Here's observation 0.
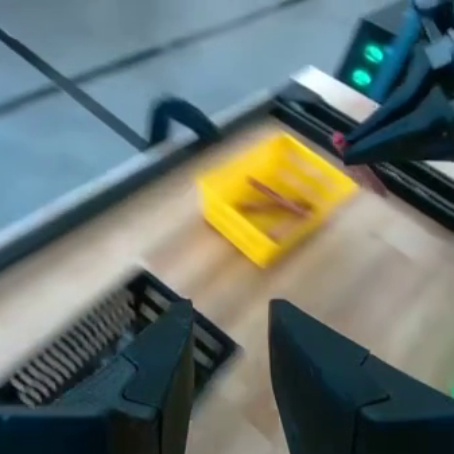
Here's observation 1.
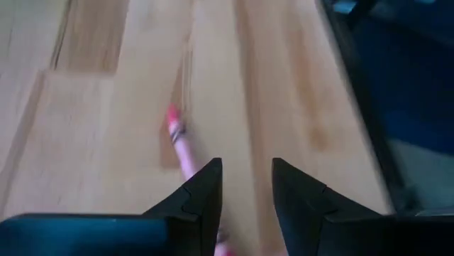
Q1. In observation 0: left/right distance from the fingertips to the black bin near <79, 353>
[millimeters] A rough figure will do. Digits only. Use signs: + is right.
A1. -106

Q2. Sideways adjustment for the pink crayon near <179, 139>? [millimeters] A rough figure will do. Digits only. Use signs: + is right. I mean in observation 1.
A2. -41

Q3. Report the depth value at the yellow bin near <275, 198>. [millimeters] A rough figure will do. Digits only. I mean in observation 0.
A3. 515

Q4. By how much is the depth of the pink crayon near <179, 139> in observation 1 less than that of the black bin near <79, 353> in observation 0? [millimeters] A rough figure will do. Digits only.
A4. 211

